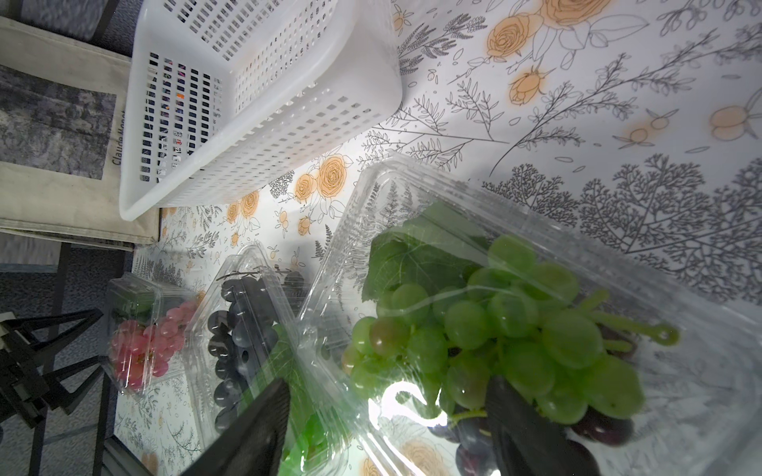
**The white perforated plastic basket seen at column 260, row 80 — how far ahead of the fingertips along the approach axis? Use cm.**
about 34.0 centimeters

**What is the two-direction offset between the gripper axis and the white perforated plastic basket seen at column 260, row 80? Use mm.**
167 millimeters to the left, 107 millimeters up

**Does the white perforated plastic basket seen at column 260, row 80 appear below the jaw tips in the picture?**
no

